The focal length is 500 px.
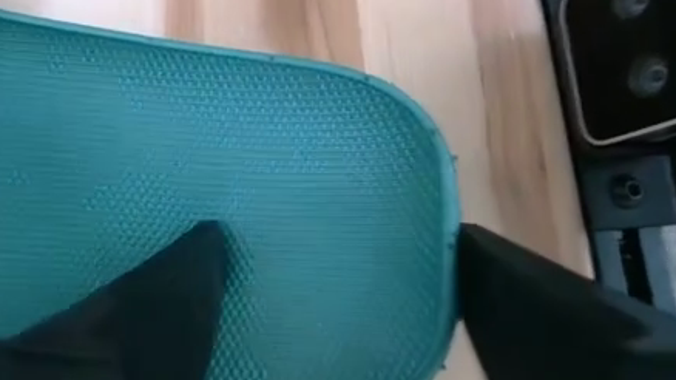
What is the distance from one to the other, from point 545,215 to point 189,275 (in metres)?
0.075

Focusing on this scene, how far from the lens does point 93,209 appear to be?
0.096 metres

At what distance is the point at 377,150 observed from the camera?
0.104 m

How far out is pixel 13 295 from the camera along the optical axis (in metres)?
0.091

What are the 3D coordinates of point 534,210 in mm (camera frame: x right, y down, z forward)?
(41, 4, 110)

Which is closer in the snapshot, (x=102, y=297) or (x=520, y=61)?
(x=102, y=297)

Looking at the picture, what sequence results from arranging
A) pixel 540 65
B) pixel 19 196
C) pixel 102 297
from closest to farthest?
1. pixel 102 297
2. pixel 19 196
3. pixel 540 65

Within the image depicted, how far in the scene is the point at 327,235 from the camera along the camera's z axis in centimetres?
10.1

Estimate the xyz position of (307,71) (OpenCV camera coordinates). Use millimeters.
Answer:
(-6, -25, 104)

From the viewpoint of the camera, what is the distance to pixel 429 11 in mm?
114

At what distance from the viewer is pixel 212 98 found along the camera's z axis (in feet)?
0.331

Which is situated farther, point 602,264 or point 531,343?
point 602,264

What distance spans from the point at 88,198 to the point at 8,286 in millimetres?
22

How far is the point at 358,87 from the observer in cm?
10.5

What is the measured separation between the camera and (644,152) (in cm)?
11.6

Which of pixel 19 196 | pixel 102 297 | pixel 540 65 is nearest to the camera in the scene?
pixel 102 297

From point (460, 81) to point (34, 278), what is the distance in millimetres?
97

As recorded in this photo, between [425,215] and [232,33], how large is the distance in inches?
2.20

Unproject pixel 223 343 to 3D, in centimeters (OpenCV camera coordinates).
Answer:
(-2.2, 2.9, 9.5)

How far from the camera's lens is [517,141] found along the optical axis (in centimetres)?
11.1

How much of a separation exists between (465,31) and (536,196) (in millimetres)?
40

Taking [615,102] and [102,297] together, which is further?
[615,102]

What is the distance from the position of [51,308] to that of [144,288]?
3.5 cm
